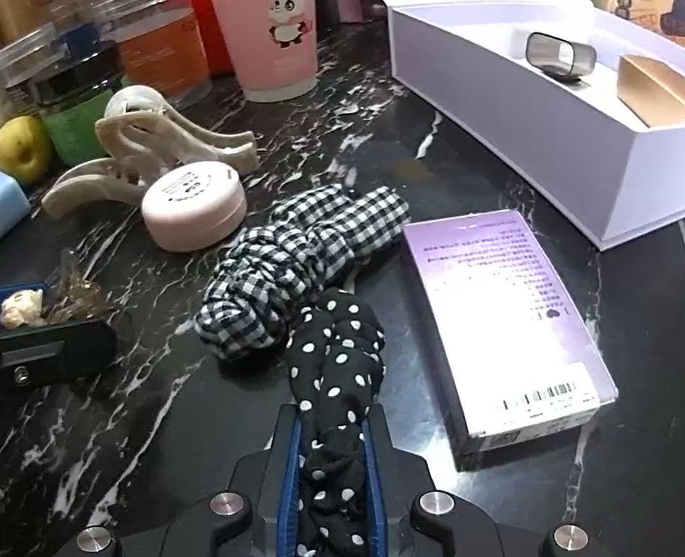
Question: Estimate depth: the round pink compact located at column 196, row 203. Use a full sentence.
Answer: The distance from the camera to the round pink compact located at column 196, row 203 comes out to 18.4 centimetres.

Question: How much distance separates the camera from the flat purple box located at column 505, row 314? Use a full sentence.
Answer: The flat purple box located at column 505, row 314 is at a depth of 13.5 centimetres.

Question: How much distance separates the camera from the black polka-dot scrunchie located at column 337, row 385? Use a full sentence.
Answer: As far as I can tell, the black polka-dot scrunchie located at column 337, row 385 is 11.3 centimetres from the camera.

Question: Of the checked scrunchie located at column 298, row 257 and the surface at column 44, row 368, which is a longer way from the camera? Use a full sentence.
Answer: Looking at the checked scrunchie located at column 298, row 257 and the surface at column 44, row 368, the one further back is the checked scrunchie located at column 298, row 257.

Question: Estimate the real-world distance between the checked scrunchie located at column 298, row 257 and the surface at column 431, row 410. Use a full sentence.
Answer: As the crow flies, the checked scrunchie located at column 298, row 257 to the surface at column 431, row 410 is 6.7 centimetres.

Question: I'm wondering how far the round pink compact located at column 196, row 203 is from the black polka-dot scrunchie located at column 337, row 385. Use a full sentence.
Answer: The black polka-dot scrunchie located at column 337, row 385 and the round pink compact located at column 196, row 203 are 11.3 centimetres apart.

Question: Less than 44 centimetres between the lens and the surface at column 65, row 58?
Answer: Yes.

